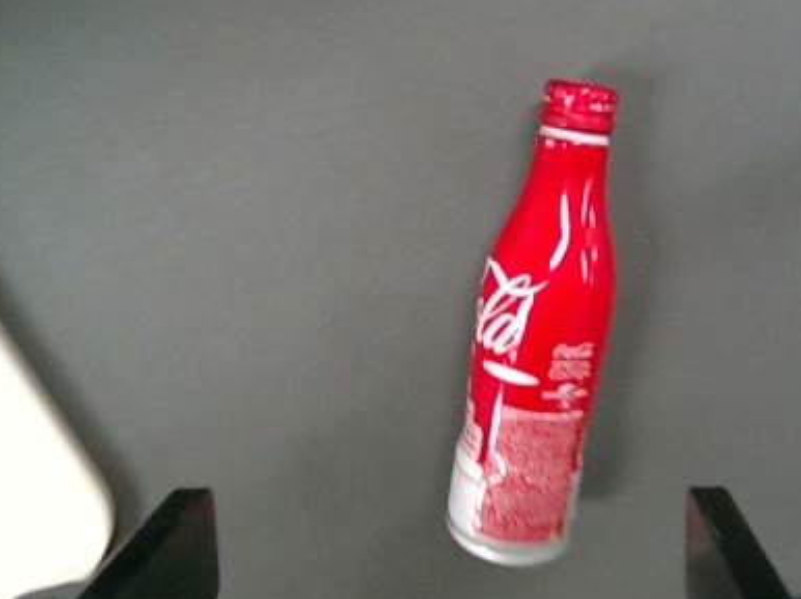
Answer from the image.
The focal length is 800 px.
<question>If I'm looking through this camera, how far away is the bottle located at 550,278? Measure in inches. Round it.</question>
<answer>Close to 11 in.</answer>
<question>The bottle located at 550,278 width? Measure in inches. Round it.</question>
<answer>2 in, roughly.</answer>
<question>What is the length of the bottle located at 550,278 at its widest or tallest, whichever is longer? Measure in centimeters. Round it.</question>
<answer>About 18 cm, I think.</answer>
